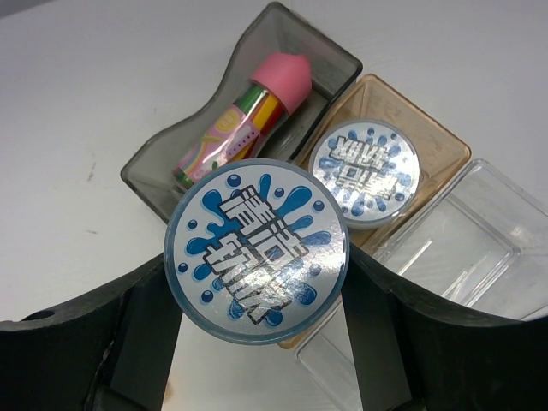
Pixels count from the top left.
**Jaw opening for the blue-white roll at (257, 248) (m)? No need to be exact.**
0.06 m

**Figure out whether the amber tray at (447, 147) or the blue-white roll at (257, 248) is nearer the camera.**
The blue-white roll

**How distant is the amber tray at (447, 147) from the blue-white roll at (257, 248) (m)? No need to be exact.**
0.15 m

